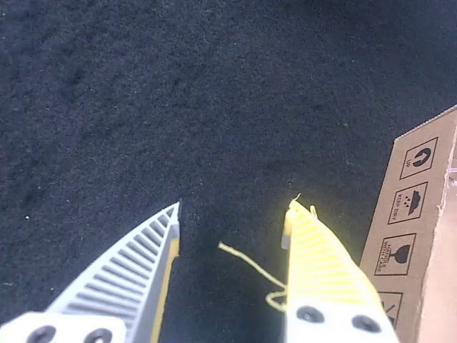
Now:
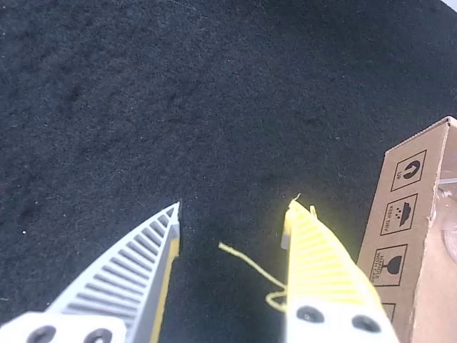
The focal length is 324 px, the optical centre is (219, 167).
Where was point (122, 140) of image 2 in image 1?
[125, 125]
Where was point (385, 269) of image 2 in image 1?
[392, 257]
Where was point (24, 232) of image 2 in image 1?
[27, 217]
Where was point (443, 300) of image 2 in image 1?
[449, 290]
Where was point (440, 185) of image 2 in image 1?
[451, 173]
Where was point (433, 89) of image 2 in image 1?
[445, 75]
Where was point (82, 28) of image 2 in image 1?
[84, 8]
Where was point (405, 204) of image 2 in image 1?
[415, 192]
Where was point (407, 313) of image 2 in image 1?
[415, 302]
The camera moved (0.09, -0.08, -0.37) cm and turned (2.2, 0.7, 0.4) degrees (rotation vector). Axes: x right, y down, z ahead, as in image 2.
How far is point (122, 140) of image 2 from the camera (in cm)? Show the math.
Same point in image 1: (125, 125)
Lens distortion: small
Corrected for the turn = (125, 125) rotated by (-2.2, -0.7, -0.4) degrees = (121, 138)
Parallax in y = 138 - 140 = -2 px, too small to triangulate
Depth ≈ 18.7 cm
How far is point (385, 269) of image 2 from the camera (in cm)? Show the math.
Same point in image 1: (392, 257)
Lens distortion: small
Corrected for the turn = (392, 257) rotated by (-2.2, -0.7, -0.4) degrees = (390, 269)
Parallax in x = 390 - 385 = 5 px, too small to triangulate
Depth ≈ 17.2 cm
